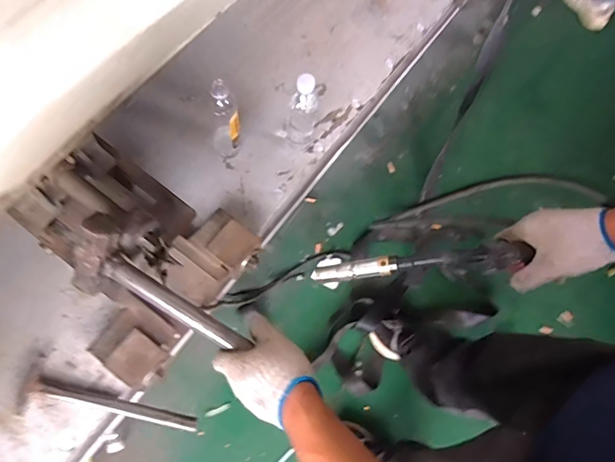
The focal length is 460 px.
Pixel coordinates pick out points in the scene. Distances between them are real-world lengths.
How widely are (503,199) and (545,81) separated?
109.3 centimetres

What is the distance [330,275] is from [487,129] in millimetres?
1213

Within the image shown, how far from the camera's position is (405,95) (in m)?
1.670

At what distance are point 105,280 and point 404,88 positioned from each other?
138.6 centimetres

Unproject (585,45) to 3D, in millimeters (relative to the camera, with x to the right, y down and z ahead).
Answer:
(1202, -803, 2037)

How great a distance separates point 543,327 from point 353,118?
36.17 inches

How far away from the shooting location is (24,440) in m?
0.742

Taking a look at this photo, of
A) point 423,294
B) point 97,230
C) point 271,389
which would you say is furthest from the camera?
point 423,294

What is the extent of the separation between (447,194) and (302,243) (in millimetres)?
527

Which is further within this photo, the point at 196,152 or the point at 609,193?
the point at 609,193

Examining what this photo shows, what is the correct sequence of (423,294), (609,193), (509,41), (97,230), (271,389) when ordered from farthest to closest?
(509,41), (609,193), (423,294), (97,230), (271,389)

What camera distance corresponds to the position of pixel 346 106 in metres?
1.050

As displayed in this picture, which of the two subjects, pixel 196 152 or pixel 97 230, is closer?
pixel 97 230

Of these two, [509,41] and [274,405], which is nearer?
[274,405]

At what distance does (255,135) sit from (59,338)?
54.8cm

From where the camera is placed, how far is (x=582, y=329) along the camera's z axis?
1.418 meters

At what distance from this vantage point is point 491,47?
1.477 meters

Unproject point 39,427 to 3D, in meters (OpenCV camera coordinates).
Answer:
(-0.448, 0.328, 0.745)

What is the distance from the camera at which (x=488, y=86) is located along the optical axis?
1530 millimetres

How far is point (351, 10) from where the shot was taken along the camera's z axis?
1.136 m

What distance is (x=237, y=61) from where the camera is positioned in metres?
1.036

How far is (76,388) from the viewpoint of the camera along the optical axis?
770 mm

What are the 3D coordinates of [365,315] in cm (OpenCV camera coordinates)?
(17.3, 25.3, 137.4)
